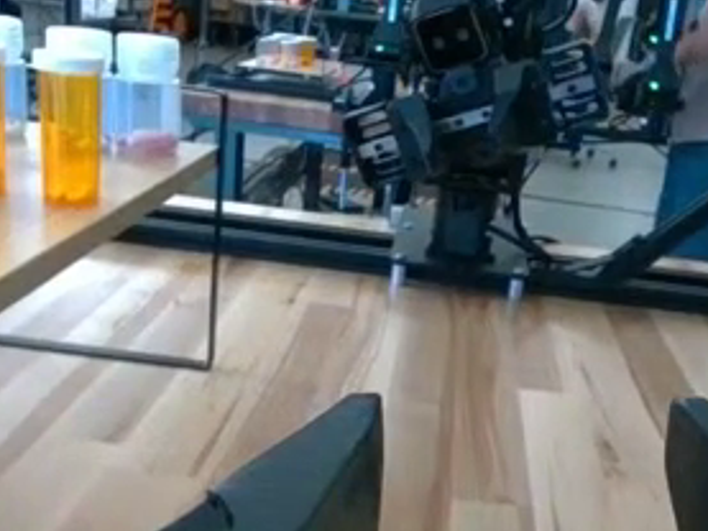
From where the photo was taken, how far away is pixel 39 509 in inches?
15.70

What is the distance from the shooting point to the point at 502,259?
0.75m

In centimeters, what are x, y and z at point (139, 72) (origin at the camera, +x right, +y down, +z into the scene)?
(-11.0, -10.0, 45.4)

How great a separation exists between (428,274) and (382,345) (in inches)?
5.87

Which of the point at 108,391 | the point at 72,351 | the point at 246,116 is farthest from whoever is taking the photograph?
the point at 246,116

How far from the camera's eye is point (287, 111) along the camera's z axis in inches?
68.92

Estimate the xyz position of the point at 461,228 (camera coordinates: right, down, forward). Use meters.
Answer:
(0.098, -0.033, 0.742)

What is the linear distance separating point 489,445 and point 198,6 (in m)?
3.97

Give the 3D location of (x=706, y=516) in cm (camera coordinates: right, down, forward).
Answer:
(4.0, 2.8, 8.8)

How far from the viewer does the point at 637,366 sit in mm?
606

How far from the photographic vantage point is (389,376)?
0.56 meters

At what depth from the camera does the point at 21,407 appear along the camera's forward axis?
1.602 ft

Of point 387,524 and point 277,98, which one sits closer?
point 387,524

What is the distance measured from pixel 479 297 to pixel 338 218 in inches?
8.73

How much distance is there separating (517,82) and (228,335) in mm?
272

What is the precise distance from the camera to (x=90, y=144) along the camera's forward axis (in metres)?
0.36

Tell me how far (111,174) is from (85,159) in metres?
0.06

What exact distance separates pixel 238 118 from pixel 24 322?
3.981ft

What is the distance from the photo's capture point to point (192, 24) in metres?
4.18

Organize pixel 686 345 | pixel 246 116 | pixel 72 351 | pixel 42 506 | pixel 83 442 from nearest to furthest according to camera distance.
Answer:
pixel 42 506 → pixel 83 442 → pixel 72 351 → pixel 686 345 → pixel 246 116

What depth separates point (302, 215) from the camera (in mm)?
891

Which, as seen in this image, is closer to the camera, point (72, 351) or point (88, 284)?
point (72, 351)

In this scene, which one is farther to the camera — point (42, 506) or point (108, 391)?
point (108, 391)
